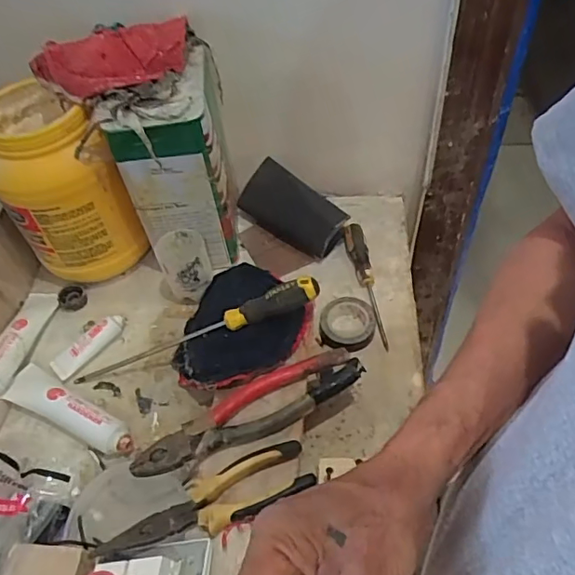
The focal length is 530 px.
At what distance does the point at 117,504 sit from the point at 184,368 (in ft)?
0.49

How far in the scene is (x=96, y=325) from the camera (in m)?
0.65

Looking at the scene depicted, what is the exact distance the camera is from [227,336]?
568 millimetres

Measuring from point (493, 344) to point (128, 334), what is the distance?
1.480 ft

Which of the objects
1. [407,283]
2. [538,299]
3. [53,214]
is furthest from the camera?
[407,283]

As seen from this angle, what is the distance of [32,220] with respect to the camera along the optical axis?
61.0 cm

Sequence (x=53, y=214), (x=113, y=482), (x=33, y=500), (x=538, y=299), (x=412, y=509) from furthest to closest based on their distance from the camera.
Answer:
(x=53, y=214)
(x=113, y=482)
(x=33, y=500)
(x=538, y=299)
(x=412, y=509)

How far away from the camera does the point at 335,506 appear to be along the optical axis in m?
0.28

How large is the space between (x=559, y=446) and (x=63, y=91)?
1.837 ft

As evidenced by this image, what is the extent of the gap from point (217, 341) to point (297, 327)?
3.46 inches

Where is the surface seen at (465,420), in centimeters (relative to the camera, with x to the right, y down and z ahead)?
(10.8, 8.1, 32.3)

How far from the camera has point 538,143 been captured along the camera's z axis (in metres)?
0.37

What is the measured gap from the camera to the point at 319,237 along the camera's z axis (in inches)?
27.15

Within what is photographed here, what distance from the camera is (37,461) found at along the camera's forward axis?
56.3 centimetres

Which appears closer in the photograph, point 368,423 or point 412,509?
point 412,509

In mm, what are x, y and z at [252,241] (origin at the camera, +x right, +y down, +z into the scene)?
(-48, -63, 730)

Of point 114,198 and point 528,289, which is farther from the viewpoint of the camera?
point 114,198

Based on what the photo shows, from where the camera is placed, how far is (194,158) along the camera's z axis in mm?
562

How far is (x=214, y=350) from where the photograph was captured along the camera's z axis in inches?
21.96

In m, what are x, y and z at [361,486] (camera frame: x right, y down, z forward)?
(0.040, 0.107, 0.286)

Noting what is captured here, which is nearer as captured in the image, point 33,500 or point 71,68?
point 33,500

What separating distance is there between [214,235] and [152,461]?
11.06 inches

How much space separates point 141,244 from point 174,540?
0.37 m
